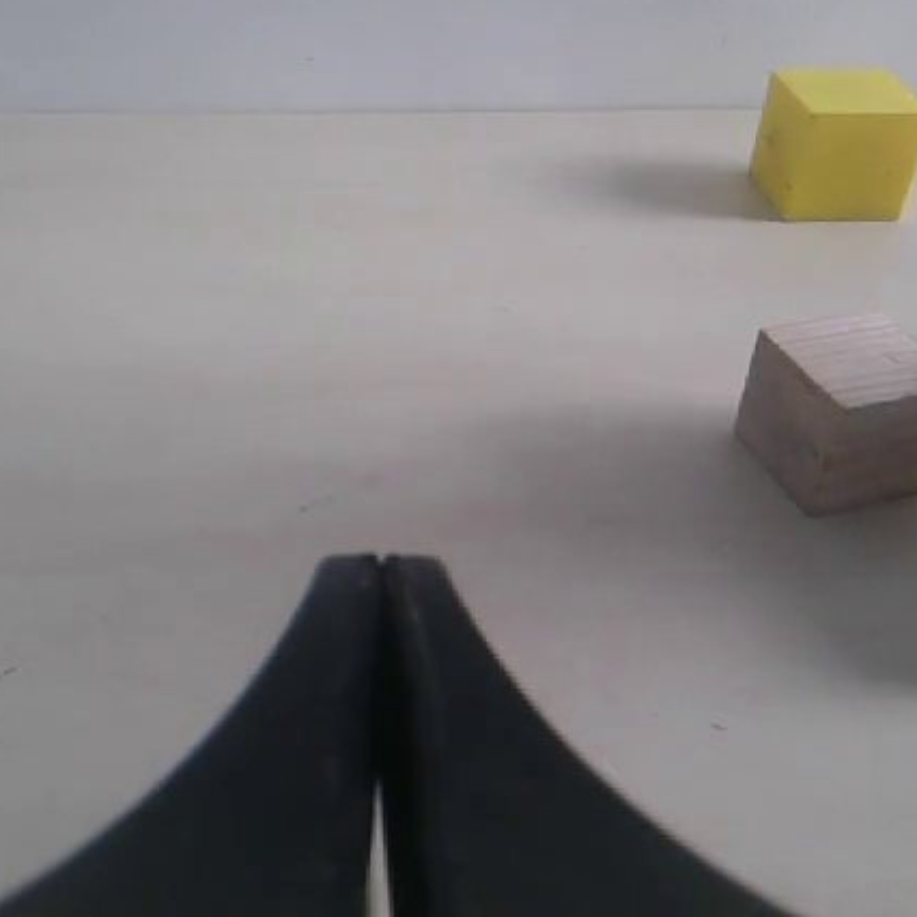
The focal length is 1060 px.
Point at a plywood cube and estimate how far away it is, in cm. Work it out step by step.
Pixel: (849, 410)
Edge pixels: (838, 318), (869, 503)
Apparent size = √((869 − 838)² + (503 − 318)²) = 188 px
True size ≈ 6.6 cm
Distance from the camera = focal length × true size / apparent size = 1060 × 6.6 / 188 = 37.2 cm
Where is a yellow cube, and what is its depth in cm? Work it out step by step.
Pixel: (844, 132)
Edge pixels: (842, 69), (842, 218)
Apparent size = 218 − 69 = 149 px
True size ≈ 7.6 cm
Distance from the camera = focal length × true size / apparent size = 1060 × 7.6 / 149 = 54.1 cm
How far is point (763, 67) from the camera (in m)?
0.657
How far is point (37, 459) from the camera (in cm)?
40.0
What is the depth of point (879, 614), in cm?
34.1
